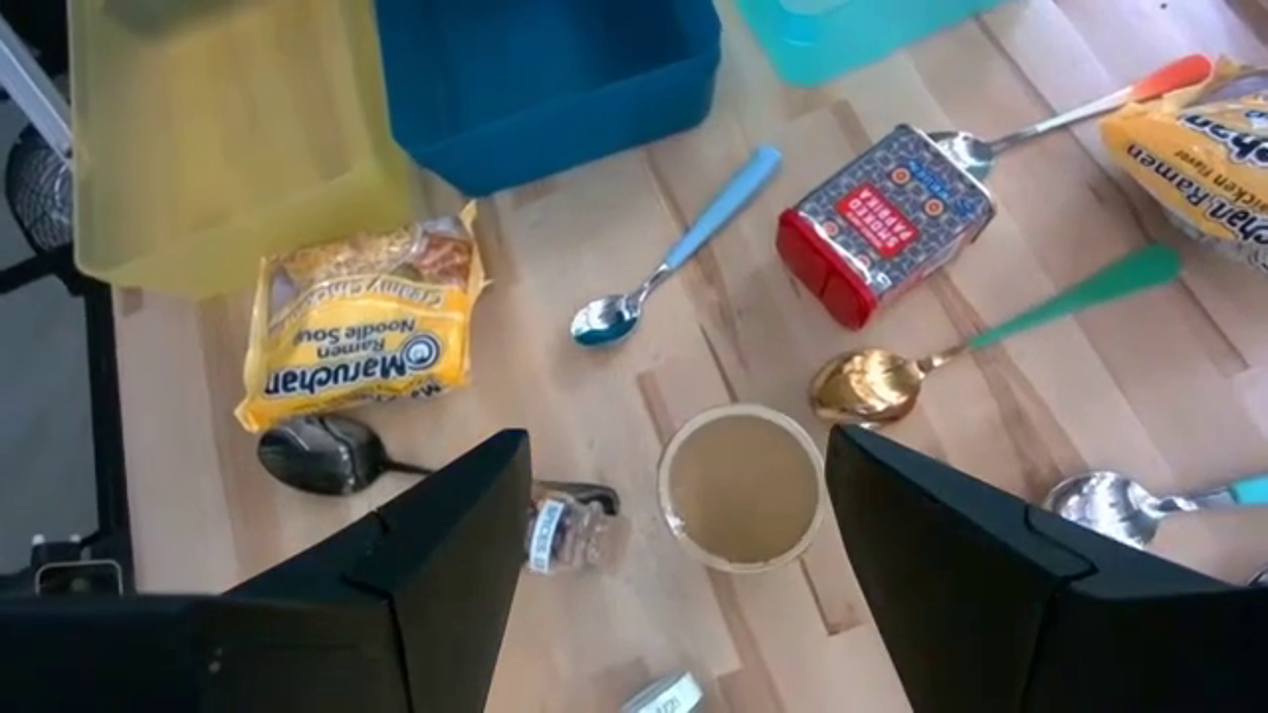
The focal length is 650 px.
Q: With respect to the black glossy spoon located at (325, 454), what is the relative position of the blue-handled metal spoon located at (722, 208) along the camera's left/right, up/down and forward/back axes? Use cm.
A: 21.6 right, 13.6 up and 1.6 forward
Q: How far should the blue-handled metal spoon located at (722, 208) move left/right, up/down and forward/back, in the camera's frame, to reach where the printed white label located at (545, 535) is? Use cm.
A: 9.1 left, 16.6 down and 6.1 back
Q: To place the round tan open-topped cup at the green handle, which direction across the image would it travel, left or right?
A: right
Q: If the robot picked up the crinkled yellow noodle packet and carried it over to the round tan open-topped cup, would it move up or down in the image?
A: down
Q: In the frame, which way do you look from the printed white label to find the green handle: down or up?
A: up
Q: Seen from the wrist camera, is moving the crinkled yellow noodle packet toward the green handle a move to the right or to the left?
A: right
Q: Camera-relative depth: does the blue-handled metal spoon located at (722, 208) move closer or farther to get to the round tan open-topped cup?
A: closer
